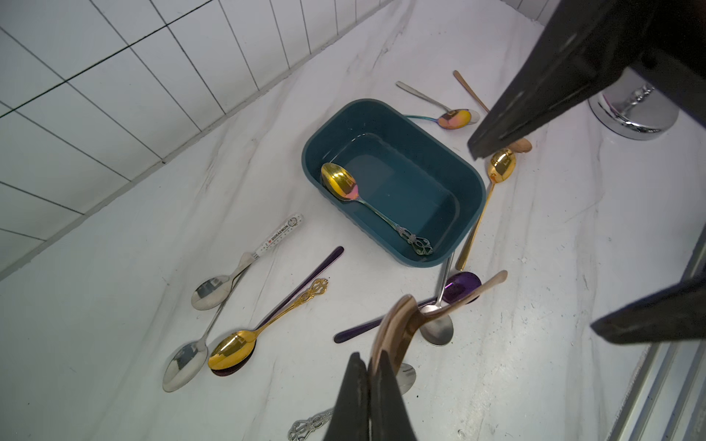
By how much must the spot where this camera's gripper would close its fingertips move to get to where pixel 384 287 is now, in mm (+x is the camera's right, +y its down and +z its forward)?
(26, 36, 254)

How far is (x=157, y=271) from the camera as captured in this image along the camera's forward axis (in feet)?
1.136

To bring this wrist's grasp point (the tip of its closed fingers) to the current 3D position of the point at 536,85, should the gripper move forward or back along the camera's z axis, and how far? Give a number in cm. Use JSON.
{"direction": "back", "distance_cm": 2.2}

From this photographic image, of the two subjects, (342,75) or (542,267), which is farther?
(342,75)

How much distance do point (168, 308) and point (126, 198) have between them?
0.185 meters

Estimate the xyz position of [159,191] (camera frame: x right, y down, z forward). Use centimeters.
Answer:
(-32.3, -4.4, 38.7)

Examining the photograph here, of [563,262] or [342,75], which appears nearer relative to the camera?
[563,262]

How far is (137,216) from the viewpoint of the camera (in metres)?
0.373

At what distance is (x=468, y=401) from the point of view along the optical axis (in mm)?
311

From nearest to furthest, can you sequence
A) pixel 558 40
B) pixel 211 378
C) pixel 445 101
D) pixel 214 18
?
1. pixel 558 40
2. pixel 211 378
3. pixel 214 18
4. pixel 445 101

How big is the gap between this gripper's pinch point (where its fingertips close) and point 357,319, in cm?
25.1

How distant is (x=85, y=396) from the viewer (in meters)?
0.297

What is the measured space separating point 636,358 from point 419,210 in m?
0.346

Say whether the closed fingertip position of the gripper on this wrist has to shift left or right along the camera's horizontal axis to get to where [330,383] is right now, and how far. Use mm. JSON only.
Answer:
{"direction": "left", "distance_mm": 45}

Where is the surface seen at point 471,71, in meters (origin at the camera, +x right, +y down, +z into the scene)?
(0.207, -0.275, 0.487)

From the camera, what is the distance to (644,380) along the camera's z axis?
0.328 m

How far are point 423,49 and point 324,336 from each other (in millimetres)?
528

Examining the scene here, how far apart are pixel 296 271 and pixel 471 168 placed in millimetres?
277

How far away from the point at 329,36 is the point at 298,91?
0.494ft

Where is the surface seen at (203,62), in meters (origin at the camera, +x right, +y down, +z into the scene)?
(-0.244, -0.225, 0.373)

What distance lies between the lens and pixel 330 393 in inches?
12.07

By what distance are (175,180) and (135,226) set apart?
0.082 metres

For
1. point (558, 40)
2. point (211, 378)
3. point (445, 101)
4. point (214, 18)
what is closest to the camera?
point (558, 40)

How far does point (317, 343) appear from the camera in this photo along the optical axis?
0.323m

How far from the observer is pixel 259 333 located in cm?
32.4

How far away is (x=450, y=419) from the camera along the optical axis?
304 millimetres

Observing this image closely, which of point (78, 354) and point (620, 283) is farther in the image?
point (620, 283)
